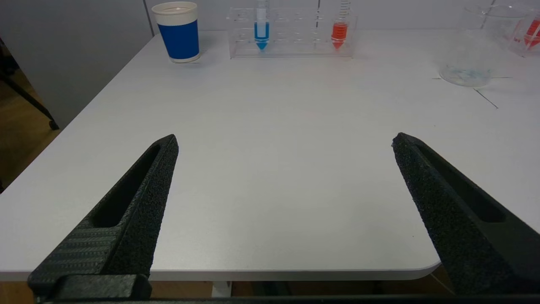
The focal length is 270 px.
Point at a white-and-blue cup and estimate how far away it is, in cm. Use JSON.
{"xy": [175, 14], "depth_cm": 45.6}
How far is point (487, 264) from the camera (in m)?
0.065
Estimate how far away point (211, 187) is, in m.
0.277
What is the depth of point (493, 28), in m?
0.374
